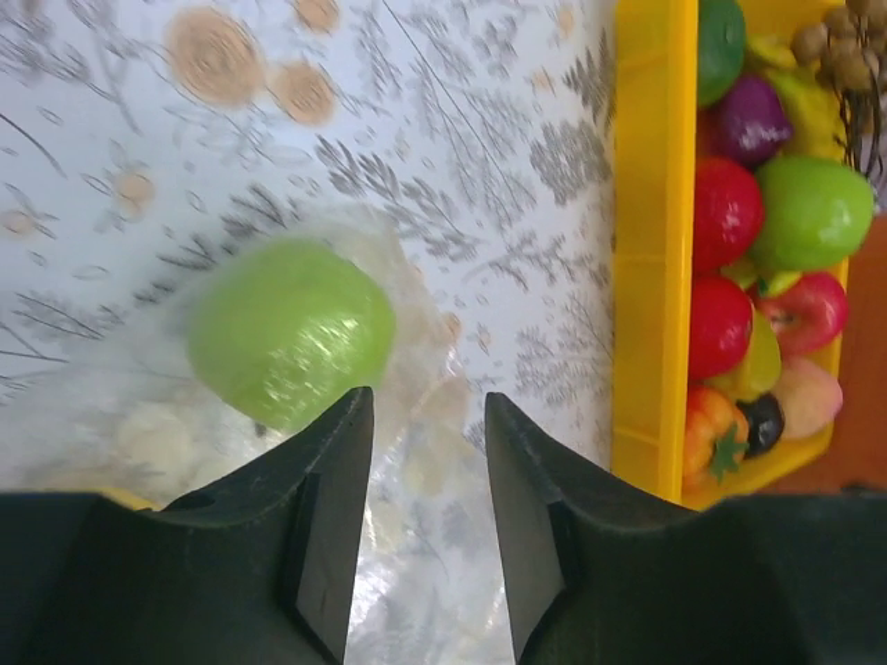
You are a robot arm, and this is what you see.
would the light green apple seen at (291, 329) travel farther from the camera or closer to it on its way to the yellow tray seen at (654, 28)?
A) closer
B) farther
B
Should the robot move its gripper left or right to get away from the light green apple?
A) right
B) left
A
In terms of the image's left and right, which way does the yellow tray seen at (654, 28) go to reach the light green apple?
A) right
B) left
B
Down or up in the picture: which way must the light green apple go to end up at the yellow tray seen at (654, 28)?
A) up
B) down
A
